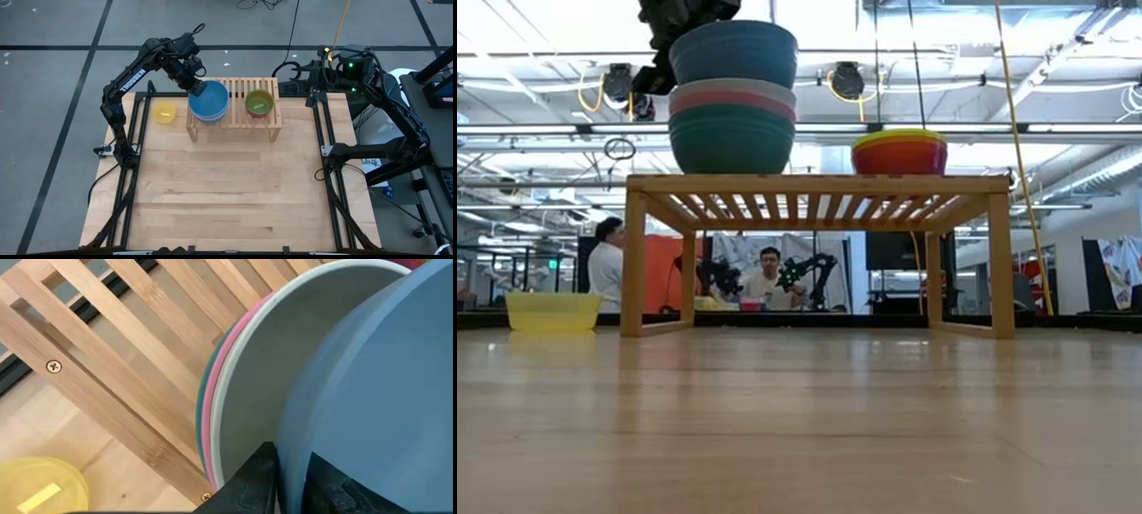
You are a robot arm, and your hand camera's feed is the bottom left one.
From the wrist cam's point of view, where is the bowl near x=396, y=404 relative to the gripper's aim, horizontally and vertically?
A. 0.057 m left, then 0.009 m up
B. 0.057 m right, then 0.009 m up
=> B. 0.057 m right, then 0.009 m up
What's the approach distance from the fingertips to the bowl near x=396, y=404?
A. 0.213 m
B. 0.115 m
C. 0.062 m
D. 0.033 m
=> D. 0.033 m
